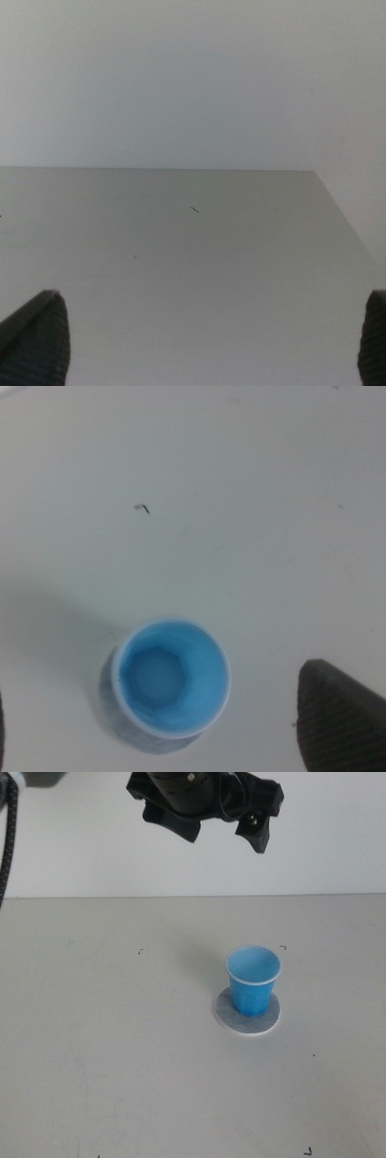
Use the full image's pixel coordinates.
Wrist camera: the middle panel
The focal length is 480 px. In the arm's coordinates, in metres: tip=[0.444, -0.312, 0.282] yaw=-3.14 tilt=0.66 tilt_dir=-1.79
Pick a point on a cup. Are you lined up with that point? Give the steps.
Cup: pixel (173, 678)
Going straight down, the gripper lands at: (91, 714)
Error right in the picture ≈ 0.062 m
Error up in the picture ≈ 0.025 m
Picture right, in the arm's axes = (cos(yaw), sin(yaw)) = (cos(-3.14), sin(-3.14)) = (-1.000, -0.002)
Picture up, in the arm's axes = (-sin(yaw), cos(yaw)) = (0.002, -1.000)
Move = error right * picture right + error up * picture up = 0.062 * (-1.000, -0.002) + 0.025 * (0.002, -1.000) = (-0.062, -0.025) m
New position = tip + move = (0.444, -0.312) + (-0.062, -0.025) = (0.382, -0.337) m
Distance to move = sqrt((-0.062)^2 + (-0.025)^2) = 0.067 m
Lined up (within 0.02 m)? 0.067 >= 0.02, so no
